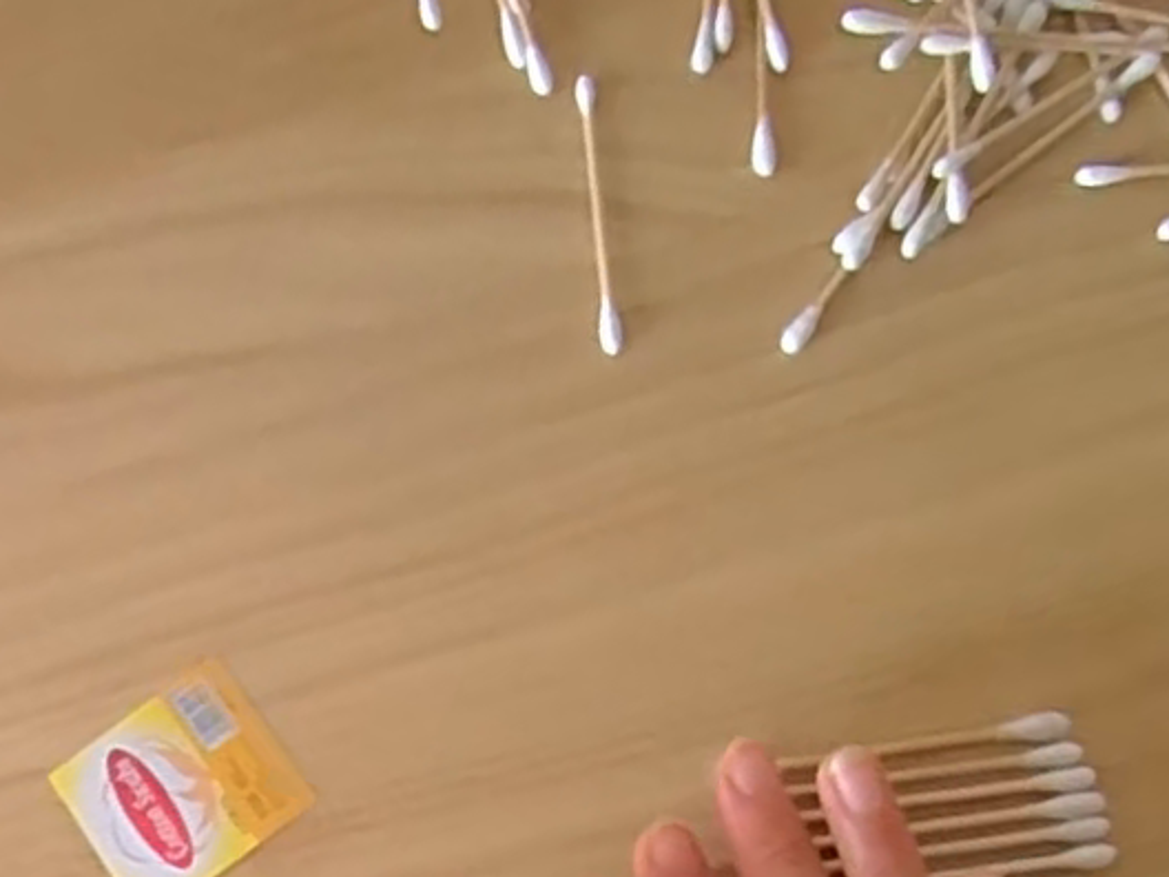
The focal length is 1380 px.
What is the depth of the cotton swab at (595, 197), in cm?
31.9
